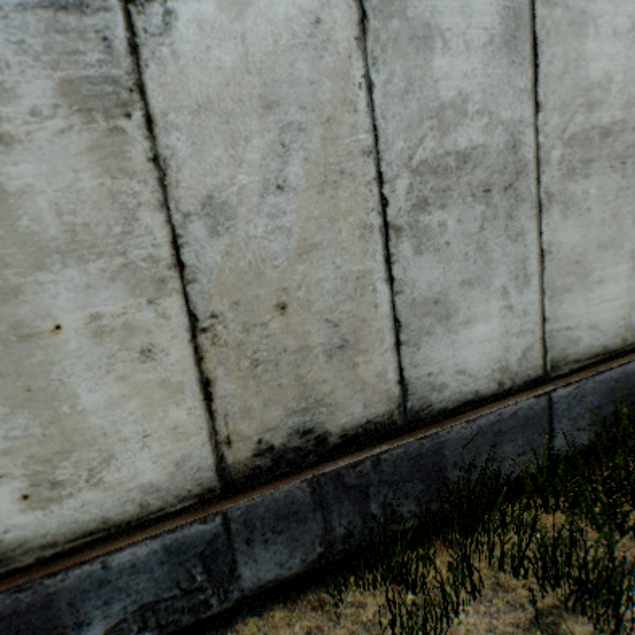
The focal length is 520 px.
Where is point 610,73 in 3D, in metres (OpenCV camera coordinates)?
(1.99, -1.67, 3.43)

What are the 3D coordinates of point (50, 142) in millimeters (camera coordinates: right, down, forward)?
(-1235, -813, 2285)

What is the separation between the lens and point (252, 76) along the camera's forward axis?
2.55 metres

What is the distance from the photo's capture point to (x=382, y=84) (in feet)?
9.29

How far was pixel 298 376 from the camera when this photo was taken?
3088 millimetres

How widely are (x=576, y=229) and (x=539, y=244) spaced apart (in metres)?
0.34

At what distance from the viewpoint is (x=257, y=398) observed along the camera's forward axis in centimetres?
302

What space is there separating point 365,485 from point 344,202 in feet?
5.94

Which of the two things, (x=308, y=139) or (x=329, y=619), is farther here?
(x=329, y=619)

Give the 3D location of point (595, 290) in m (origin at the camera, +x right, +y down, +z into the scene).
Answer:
(2.05, -0.21, 3.86)

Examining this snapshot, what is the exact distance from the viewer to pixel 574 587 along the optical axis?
3.28 meters

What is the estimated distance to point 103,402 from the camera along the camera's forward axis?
106 inches

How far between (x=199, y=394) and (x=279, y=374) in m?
0.47

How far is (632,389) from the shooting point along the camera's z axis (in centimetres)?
422

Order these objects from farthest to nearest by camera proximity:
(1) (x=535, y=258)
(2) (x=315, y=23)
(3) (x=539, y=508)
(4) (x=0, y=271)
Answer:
(3) (x=539, y=508)
(1) (x=535, y=258)
(2) (x=315, y=23)
(4) (x=0, y=271)

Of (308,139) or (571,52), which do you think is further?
(571,52)

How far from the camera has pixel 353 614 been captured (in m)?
3.29

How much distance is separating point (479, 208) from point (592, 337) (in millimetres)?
1488

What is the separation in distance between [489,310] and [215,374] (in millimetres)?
1876

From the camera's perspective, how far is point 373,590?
3.44 m

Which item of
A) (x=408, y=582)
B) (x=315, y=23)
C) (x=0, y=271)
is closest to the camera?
(x=0, y=271)

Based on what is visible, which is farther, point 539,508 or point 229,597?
point 539,508

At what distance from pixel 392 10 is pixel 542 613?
11.5ft
